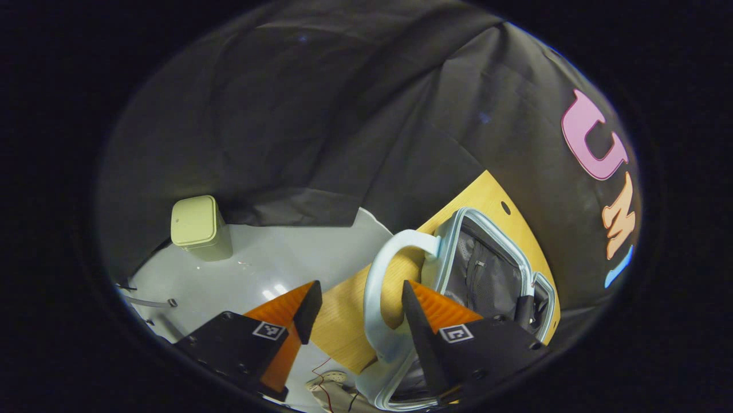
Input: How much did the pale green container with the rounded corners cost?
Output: The photo doesn't show its price, so I can't tell.
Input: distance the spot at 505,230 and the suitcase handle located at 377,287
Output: 0.458 metres
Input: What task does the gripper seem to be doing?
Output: Grasping a bag or case by its handle
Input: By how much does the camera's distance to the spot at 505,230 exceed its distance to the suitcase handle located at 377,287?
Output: 0.266 metres
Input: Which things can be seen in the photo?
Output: Gripper fingers, light blue case with a handle, pale green container, yellow board, black cloth, colourful letters, cables, a shoe
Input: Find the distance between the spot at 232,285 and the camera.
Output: 0.516 metres
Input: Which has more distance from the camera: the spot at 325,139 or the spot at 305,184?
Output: the spot at 305,184
